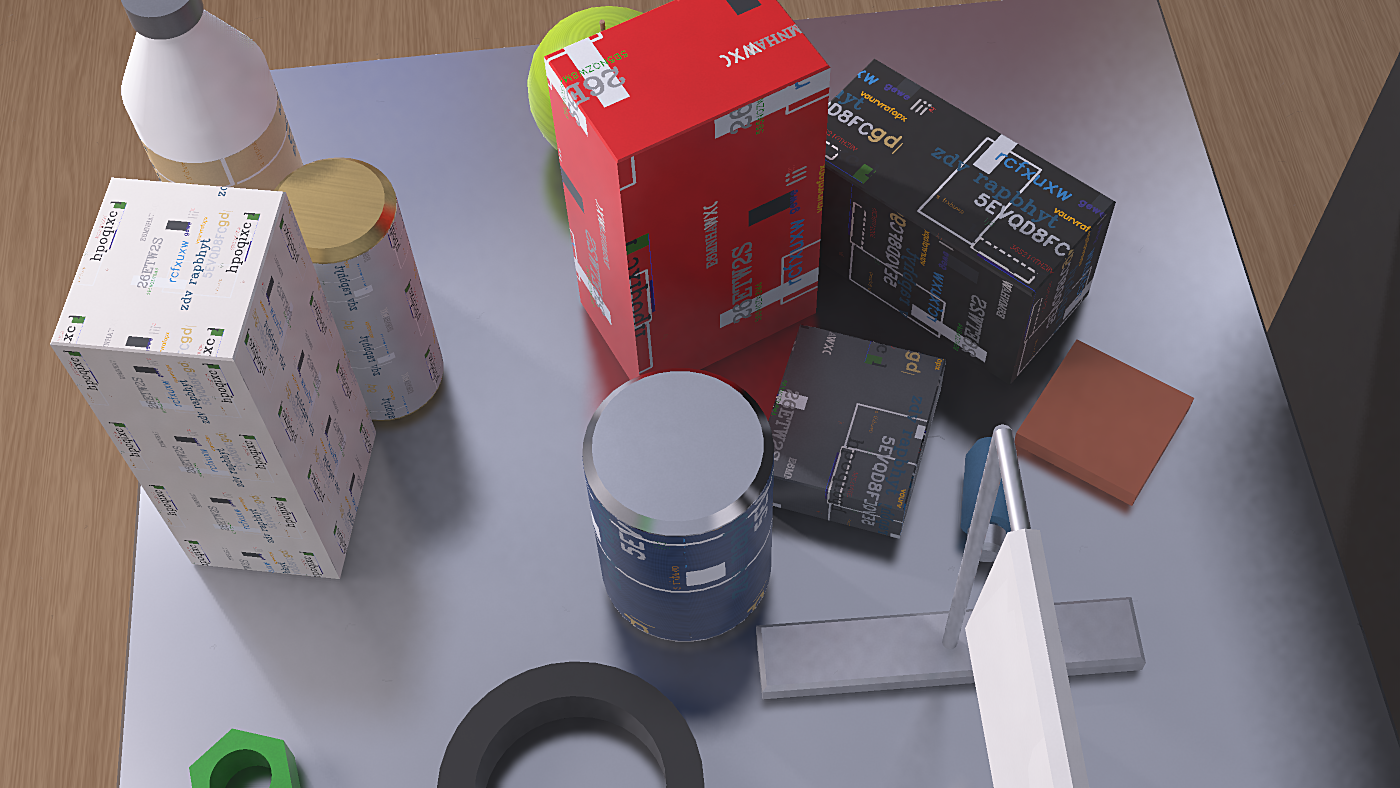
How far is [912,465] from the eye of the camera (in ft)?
2.455

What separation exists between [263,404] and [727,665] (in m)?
0.227

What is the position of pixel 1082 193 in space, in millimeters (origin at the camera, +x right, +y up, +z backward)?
(169, 89, -764)

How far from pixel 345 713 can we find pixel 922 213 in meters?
0.328

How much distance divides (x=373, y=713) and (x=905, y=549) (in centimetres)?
23.9

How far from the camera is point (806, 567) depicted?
0.756m

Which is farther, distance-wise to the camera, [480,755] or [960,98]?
[960,98]

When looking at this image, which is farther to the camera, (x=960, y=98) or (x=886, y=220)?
(x=960, y=98)

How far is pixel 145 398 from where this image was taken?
634 millimetres

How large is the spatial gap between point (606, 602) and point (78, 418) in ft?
3.586

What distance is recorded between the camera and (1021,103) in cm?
88.6

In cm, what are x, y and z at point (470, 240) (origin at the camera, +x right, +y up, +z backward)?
(-11.3, 7.6, -85.1)

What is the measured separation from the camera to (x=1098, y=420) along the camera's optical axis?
77.8 centimetres

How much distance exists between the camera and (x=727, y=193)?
706 mm

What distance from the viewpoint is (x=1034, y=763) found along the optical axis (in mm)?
529

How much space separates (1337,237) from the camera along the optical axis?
3.704 ft

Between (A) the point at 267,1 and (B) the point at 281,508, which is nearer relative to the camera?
(B) the point at 281,508
